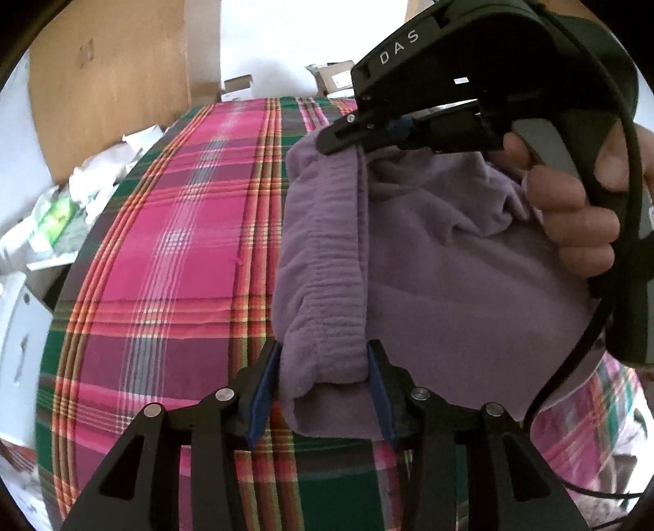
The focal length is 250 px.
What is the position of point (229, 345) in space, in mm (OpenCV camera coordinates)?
(-52, 36, 127)

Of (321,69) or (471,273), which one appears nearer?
(471,273)

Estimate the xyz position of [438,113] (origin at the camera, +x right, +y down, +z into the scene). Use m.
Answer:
(0.071, -0.104, 0.121)

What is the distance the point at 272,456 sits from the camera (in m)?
0.096

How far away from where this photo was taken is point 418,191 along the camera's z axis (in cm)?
17.6

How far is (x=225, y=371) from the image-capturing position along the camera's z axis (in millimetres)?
118

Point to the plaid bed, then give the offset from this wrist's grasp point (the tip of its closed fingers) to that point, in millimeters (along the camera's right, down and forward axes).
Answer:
(184,245), offset (-105, -61, 36)

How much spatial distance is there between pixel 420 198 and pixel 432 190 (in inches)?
0.66

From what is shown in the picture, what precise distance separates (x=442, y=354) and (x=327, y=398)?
6.7 cm

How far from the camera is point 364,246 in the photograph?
0.124 m

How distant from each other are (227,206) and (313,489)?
20.9 centimetres

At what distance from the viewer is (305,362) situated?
103mm

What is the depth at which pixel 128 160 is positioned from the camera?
0.394 meters

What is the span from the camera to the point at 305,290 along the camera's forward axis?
0.377 feet

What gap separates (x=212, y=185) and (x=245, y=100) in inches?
15.53

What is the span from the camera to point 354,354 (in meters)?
0.105

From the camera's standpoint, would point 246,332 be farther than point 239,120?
No
